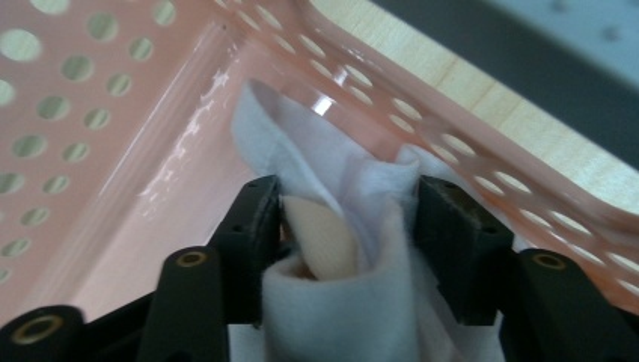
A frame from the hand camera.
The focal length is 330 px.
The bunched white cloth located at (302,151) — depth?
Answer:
about 10.1 centimetres
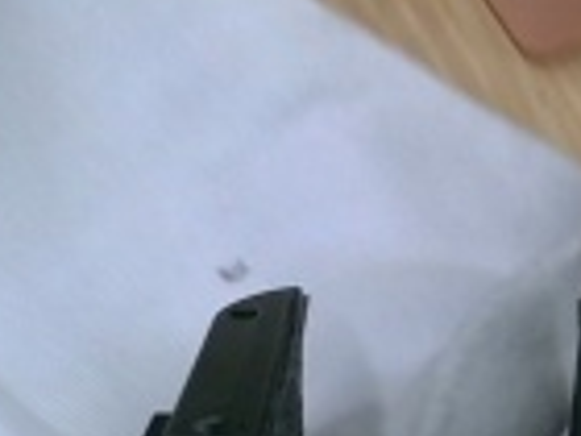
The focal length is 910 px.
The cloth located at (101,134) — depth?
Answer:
about 15.1 centimetres
